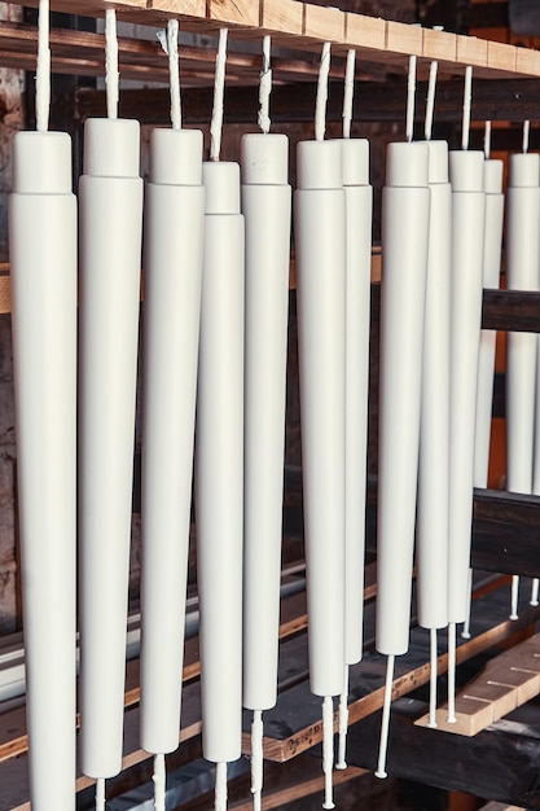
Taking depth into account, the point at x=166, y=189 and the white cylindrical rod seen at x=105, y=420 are 25 cm apart.
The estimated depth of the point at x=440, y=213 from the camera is 274 cm.
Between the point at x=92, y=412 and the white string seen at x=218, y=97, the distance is 38 cm.
